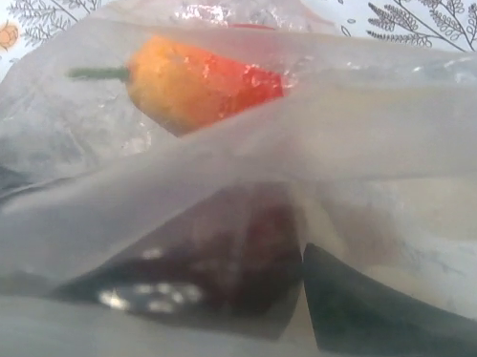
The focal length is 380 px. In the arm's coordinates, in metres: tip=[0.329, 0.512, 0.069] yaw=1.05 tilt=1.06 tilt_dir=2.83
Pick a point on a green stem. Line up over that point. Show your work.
Green stem: pixel (107, 73)
Going straight down, the gripper lands at: (236, 257)
Offset right in the picture ~ -0.080 m
Offset up in the picture ~ 0.110 m
Picture right, in the arm's axes = (cos(yaw), sin(yaw)) = (cos(1.05), sin(1.05)) = (0.498, 0.867)
Picture up, in the arm's axes = (-sin(yaw), cos(yaw)) = (-0.867, 0.498)
Move = offset right * picture right + offset up * picture up = -0.080 * (0.498, 0.867) + 0.110 * (-0.867, 0.498) = (-0.135, -0.015) m
Target = tip + move = (0.329, 0.512) + (-0.135, -0.015) = (0.194, 0.497) m
Distance to move = sqrt((-0.135)**2 + (-0.015)**2) = 0.136 m
Lined up already (within 0.02 m)? 0.136 >= 0.02, so no
